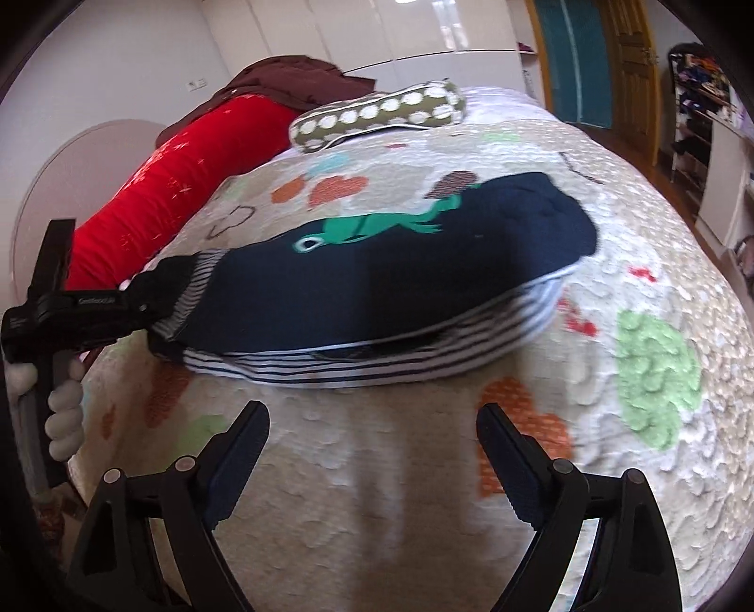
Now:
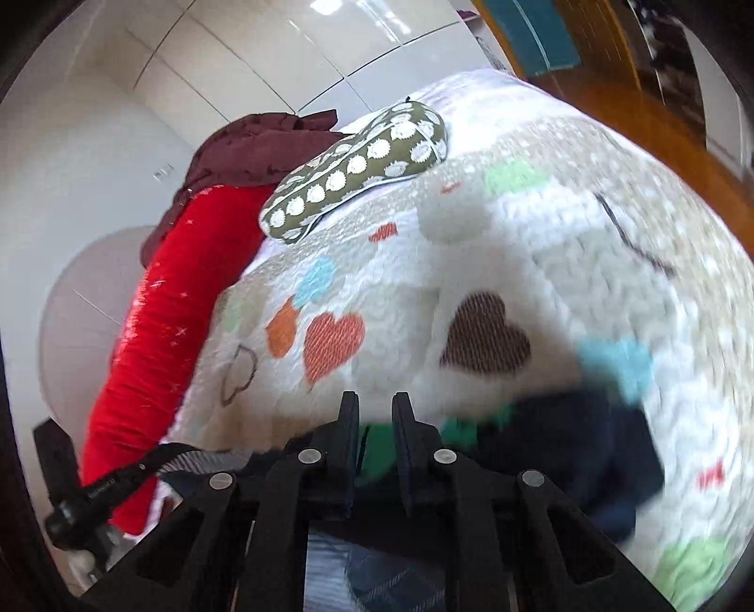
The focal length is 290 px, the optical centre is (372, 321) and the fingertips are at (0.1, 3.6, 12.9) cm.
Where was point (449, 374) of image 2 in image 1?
[430, 201]
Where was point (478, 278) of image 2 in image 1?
[463, 166]
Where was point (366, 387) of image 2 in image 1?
[361, 206]
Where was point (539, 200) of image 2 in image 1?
[518, 148]
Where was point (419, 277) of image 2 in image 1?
[419, 162]
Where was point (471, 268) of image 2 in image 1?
[459, 163]
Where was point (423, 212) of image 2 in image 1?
[431, 142]
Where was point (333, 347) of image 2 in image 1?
[338, 190]
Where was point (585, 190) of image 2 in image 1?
[553, 150]
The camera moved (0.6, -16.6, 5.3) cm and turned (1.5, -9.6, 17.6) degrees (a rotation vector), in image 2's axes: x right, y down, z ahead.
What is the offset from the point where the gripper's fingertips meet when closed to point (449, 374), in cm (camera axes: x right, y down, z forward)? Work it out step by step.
In image 1: (430, 201)
Lens distortion: too large to triangulate
Estimated depth ≈ 19.7 cm
Right of the camera ≈ 5.5 cm
Down from the camera ≈ 3.8 cm
From the fingertips = (right, down, depth) - fingertips = (5.5, 3.8, 19.7) - (0.1, 3.6, 12.9) = (5.4, 0.2, 6.8) cm
If I closed now, would that point be between the fingertips? no
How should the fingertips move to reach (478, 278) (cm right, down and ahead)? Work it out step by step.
In image 1: (463, 166)
Lens distortion: too large to triangulate
Estimated depth ≈ 22.6 cm
Right of the camera ≈ 8.7 cm
Down from the camera ≈ -3.6 cm
From the fingertips = (right, down, depth) - fingertips = (8.7, -3.6, 22.6) - (0.1, 3.6, 12.9) = (8.6, -7.2, 9.7) cm
If I closed now, would that point be between the fingertips? no
